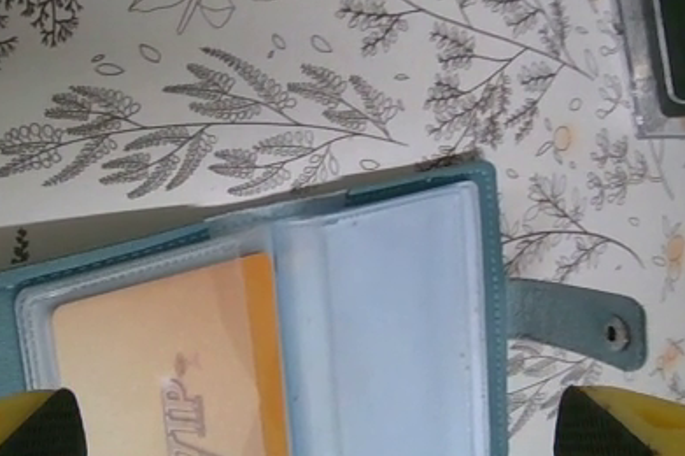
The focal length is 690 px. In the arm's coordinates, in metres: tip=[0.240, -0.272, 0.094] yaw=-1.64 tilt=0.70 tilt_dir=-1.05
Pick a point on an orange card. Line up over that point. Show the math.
Orange card: at (172, 369)
Where the gripper would land: (142, 311)
Offset right in the image ≈ 0.007 m
Offset up in the image ≈ -0.015 m
Image right, in the arm's axes = (cos(yaw), sin(yaw)) = (cos(-1.64), sin(-1.64)) = (-0.069, -0.998)
Image up, in the arm's axes = (-sin(yaw), cos(yaw)) = (0.998, -0.069)
Move = offset right × image right + offset up × image up = 0.007 × (-0.069, -0.998) + (-0.015) × (0.998, -0.069) = (-0.015, -0.006) m
Goal = tip + move = (0.240, -0.272) + (-0.015, -0.006) = (0.225, -0.278) m
Distance to move = √((-0.015)² + (-0.006)²) = 0.016 m
Already lined up (within 0.02 m)? 0.016 < 0.02, so yes
